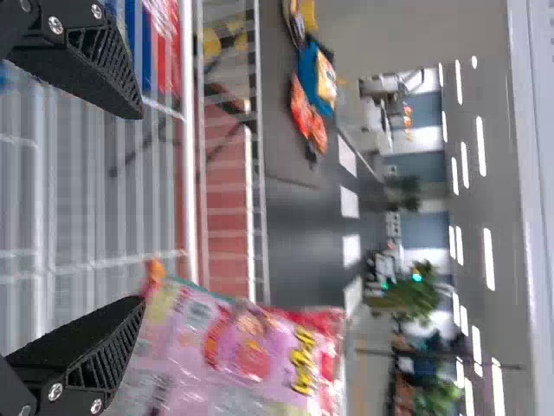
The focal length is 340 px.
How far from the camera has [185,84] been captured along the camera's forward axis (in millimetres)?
425

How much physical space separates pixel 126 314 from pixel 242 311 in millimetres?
178

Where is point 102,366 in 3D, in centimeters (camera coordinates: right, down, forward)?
(-6.2, 5.6, 11.8)

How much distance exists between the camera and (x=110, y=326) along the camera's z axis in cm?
13.0

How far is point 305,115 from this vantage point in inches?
54.55

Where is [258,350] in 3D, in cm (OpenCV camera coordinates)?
(-1.9, 12.4, 29.1)

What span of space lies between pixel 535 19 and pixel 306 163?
1214 mm

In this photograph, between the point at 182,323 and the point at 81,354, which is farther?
the point at 182,323

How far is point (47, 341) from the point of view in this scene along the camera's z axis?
113mm

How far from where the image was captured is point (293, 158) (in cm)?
135.0

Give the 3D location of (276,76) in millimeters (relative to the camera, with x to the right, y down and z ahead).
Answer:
(-16, -470, 1236)

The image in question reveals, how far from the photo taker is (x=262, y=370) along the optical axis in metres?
0.282

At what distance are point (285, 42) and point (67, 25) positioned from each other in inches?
54.23

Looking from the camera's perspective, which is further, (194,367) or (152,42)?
(152,42)

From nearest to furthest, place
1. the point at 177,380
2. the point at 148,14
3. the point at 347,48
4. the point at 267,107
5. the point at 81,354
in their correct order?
the point at 81,354, the point at 177,380, the point at 148,14, the point at 267,107, the point at 347,48

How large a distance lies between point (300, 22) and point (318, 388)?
4.752ft

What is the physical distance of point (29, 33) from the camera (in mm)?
95

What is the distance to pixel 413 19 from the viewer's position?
1.616 m

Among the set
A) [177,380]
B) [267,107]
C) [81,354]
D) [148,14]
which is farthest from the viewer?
[267,107]

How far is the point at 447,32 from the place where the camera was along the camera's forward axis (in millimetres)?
1705

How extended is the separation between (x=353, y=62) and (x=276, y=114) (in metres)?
1.007

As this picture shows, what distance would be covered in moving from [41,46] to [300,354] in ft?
0.948

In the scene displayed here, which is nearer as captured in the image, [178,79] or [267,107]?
[178,79]
